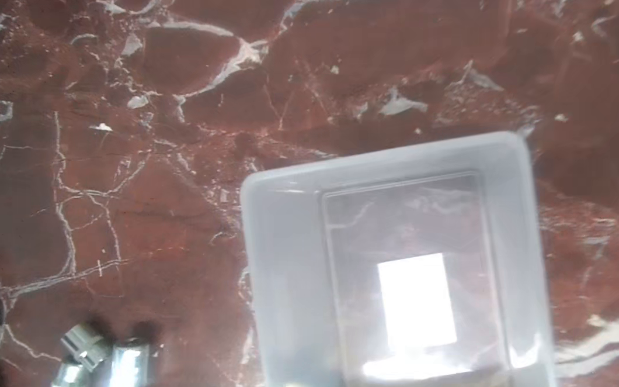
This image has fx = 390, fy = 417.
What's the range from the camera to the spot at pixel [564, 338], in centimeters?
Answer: 19 centimeters.
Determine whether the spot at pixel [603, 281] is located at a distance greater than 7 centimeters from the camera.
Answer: Yep.
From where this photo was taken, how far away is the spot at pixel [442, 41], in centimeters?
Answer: 20 centimeters.
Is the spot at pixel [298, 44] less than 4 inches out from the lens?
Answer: Nope.
